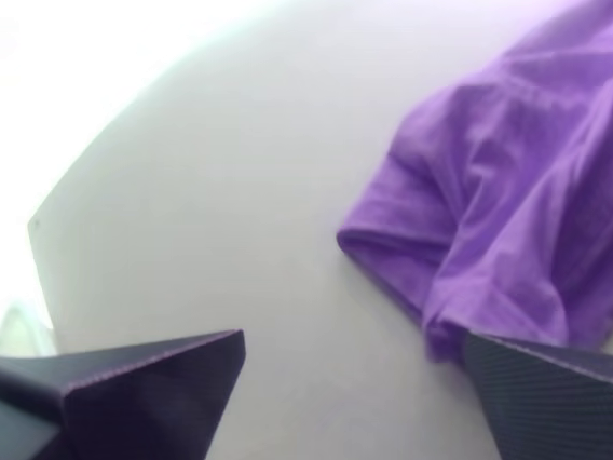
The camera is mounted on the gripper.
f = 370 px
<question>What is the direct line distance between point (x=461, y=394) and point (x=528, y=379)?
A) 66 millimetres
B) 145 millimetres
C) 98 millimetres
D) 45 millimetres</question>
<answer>B)</answer>
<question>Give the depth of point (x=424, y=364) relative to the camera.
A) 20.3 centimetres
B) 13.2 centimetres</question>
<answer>A)</answer>
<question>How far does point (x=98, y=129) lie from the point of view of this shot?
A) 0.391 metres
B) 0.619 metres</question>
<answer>A)</answer>
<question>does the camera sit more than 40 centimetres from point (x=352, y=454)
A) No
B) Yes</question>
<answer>A)</answer>
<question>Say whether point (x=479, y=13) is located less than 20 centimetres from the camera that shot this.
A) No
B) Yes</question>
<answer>A)</answer>
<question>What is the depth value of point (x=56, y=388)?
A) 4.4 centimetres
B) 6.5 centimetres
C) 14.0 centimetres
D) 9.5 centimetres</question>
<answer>A)</answer>
